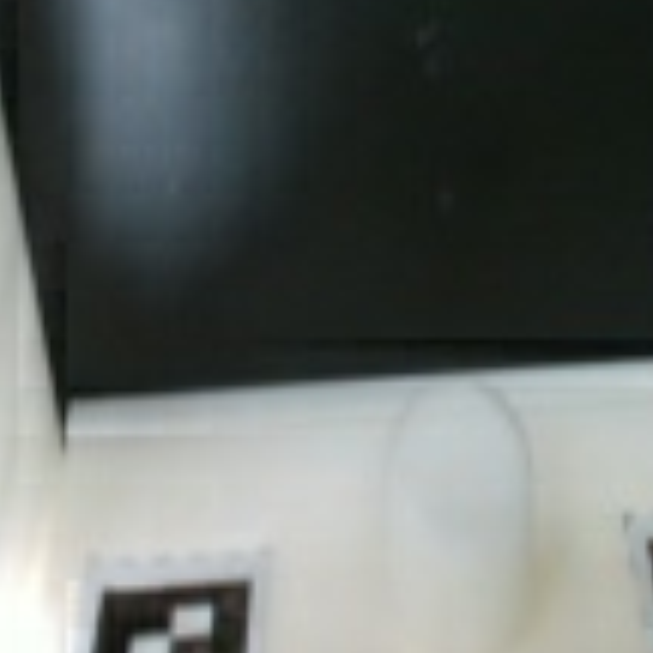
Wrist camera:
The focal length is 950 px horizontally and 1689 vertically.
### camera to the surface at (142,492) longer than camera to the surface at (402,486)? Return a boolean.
true

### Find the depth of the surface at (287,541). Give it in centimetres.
around 13.6 centimeters

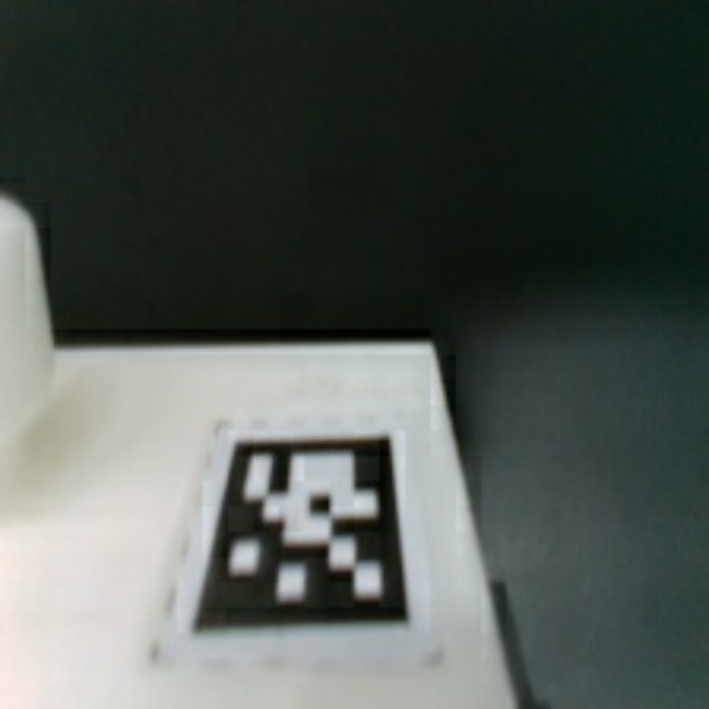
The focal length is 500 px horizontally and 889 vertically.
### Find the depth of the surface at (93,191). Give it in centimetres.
around 8.1 centimeters

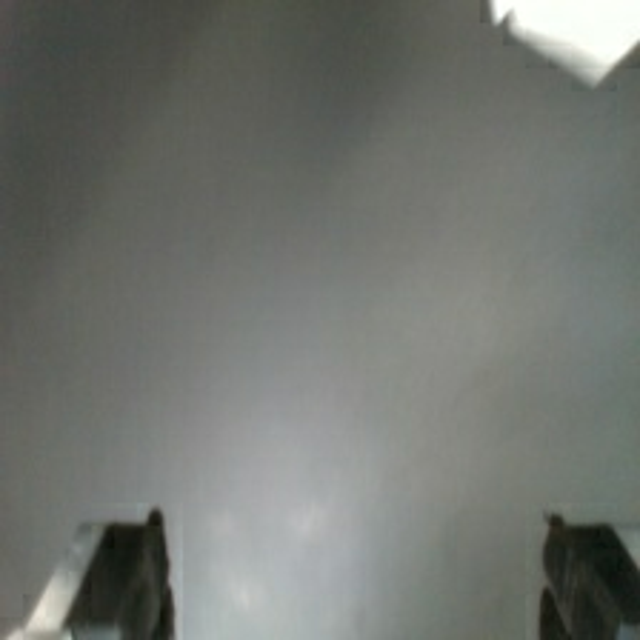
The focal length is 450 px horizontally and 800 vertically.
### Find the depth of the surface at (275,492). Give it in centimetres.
around 14.8 centimeters

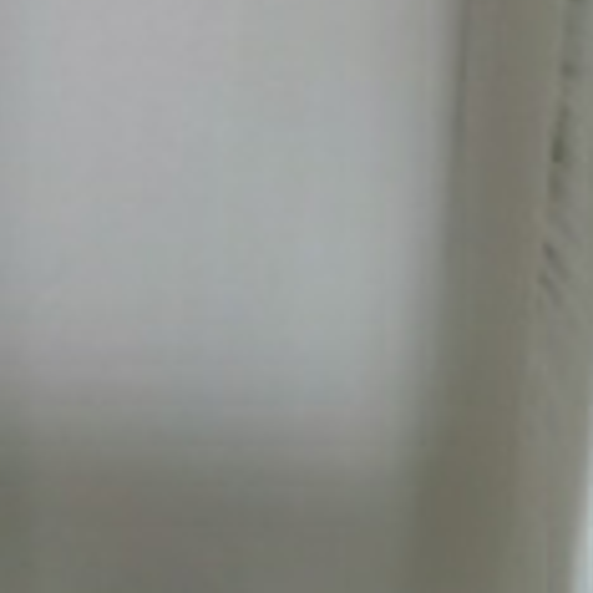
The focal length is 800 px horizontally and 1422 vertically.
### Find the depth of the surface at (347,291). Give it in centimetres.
around 21.8 centimeters

